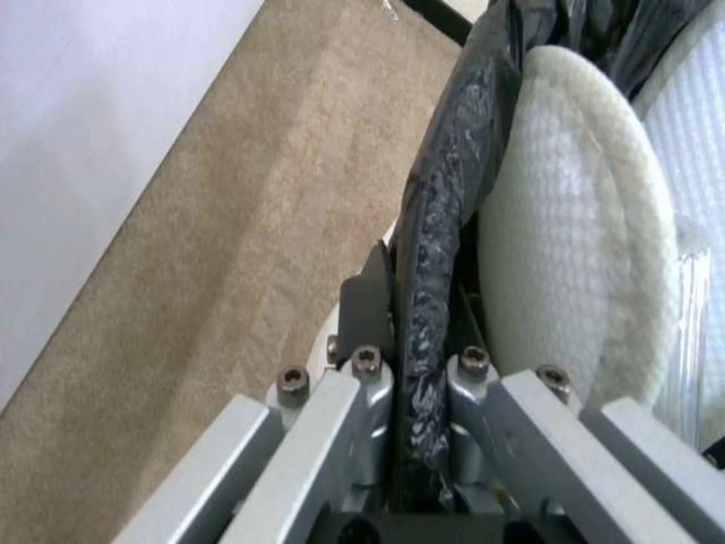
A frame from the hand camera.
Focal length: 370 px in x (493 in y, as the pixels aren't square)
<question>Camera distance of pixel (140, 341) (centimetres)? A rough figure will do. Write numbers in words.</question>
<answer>forty-five centimetres</answer>
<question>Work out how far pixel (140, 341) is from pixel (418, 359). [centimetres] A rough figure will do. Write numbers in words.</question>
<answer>forty-five centimetres</answer>
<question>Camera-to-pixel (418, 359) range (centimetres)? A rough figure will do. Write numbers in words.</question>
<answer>ten centimetres</answer>
